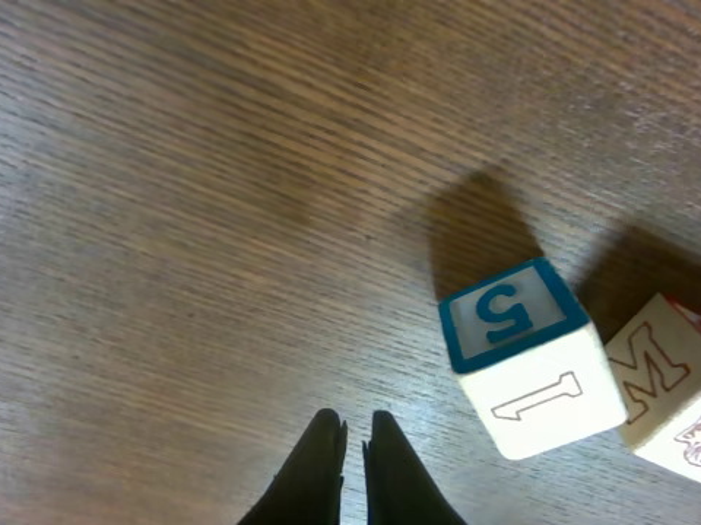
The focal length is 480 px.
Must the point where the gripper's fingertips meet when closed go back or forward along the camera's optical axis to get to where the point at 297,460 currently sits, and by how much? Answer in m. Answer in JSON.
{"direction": "back", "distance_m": 0.024}

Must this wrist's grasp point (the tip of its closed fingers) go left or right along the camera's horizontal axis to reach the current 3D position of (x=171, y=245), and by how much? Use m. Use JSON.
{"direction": "left", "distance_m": 0.045}

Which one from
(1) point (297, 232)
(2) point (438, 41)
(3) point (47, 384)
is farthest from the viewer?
(3) point (47, 384)

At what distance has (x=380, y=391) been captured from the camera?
141 millimetres

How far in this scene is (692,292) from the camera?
12.4 centimetres

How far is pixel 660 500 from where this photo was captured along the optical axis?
0.162 metres

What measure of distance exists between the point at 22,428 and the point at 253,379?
0.078 meters

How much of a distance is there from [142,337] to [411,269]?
77 millimetres

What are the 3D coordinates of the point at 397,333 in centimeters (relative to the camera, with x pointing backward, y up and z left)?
(-13.1, -1.9, -1.3)

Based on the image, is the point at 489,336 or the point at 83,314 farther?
the point at 83,314

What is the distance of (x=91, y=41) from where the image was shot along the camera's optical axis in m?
0.098

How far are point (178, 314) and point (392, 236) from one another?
0.062 meters

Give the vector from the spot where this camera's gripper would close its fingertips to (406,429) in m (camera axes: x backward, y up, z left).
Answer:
(-0.053, -0.018, -0.017)

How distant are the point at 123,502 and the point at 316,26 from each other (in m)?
0.166

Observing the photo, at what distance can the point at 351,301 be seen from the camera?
0.414ft

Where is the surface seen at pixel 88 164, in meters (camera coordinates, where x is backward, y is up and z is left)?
(-0.110, 0.023, 0.061)

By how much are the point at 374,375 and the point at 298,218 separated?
0.053m

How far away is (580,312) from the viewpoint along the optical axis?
0.315 feet

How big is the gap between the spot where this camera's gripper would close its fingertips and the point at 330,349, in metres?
0.040

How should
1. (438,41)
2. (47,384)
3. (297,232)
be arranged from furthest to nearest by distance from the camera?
(47,384) → (297,232) → (438,41)

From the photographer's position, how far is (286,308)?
0.128m

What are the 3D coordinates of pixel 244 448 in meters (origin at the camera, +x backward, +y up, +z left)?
(-0.152, -0.060, 0.034)

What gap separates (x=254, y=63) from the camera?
100 mm

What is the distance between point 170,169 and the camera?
0.363 ft

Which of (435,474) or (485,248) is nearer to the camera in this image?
(485,248)

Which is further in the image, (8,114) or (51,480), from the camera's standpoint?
(51,480)

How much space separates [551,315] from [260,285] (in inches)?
2.78
